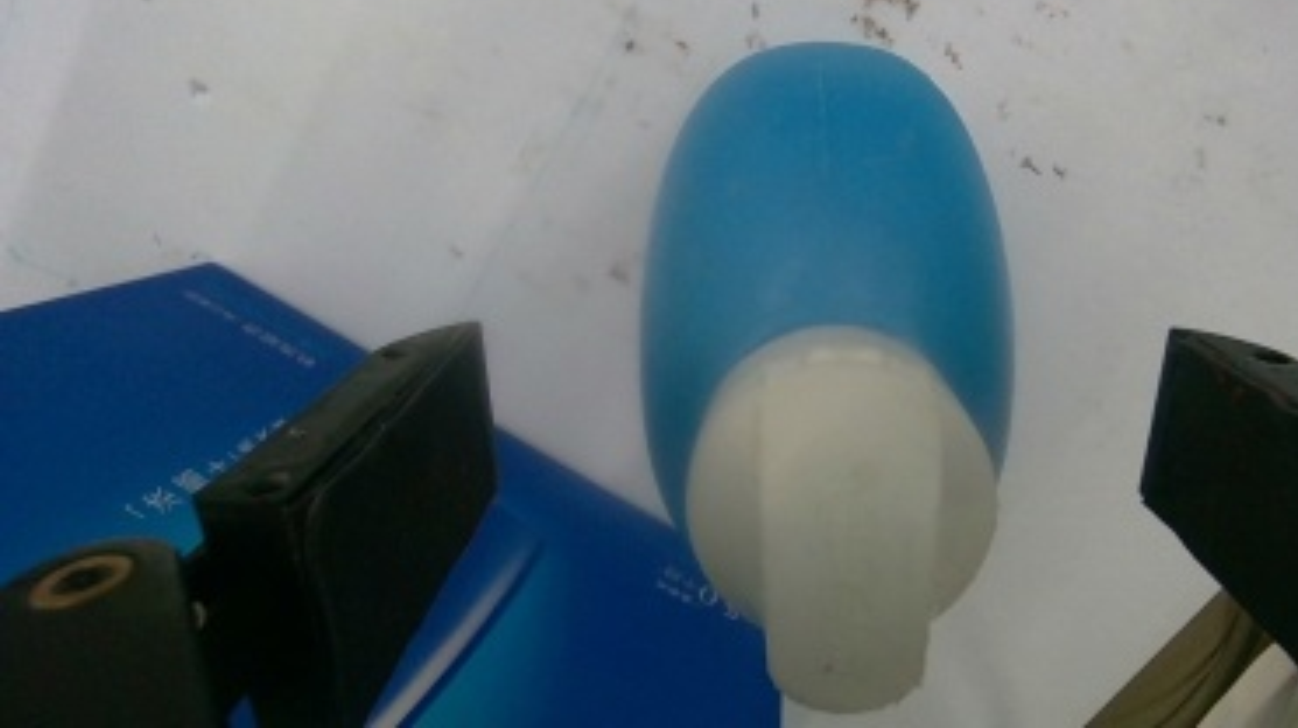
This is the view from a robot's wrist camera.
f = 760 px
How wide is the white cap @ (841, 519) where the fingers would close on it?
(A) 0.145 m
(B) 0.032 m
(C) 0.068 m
B
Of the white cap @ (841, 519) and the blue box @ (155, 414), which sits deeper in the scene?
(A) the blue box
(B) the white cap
A
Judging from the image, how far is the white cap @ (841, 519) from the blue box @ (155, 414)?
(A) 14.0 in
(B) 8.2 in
B
